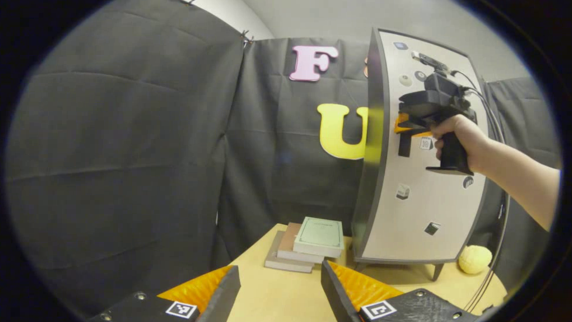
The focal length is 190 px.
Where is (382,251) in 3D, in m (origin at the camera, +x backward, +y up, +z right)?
(-0.436, -0.296, 0.291)

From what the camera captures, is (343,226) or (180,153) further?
(343,226)

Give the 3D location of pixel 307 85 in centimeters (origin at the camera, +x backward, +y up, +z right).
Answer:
(-99.8, 50.2, 12.3)

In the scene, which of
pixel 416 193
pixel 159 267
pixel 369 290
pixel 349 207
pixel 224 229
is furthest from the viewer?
pixel 224 229

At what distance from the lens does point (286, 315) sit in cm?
32.0

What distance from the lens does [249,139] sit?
39.25 inches

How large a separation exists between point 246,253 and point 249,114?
2.609 ft

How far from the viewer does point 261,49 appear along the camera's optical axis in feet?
3.51

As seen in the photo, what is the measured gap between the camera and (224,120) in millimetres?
969

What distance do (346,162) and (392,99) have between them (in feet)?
1.71

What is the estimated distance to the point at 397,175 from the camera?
42.4cm

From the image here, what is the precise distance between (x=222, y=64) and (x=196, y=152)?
616 mm

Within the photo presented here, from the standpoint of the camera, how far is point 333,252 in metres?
0.55

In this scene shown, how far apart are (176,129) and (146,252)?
2.061ft

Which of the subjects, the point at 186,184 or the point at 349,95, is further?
the point at 349,95

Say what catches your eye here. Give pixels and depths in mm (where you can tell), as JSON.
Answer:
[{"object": "yellow ball", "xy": [474, 258]}, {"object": "grey cabinet door", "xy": [422, 207], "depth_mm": 404}, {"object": "wooden table", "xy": [276, 312], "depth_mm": 332}]

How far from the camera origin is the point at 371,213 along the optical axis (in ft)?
1.45

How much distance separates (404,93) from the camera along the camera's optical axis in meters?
0.41
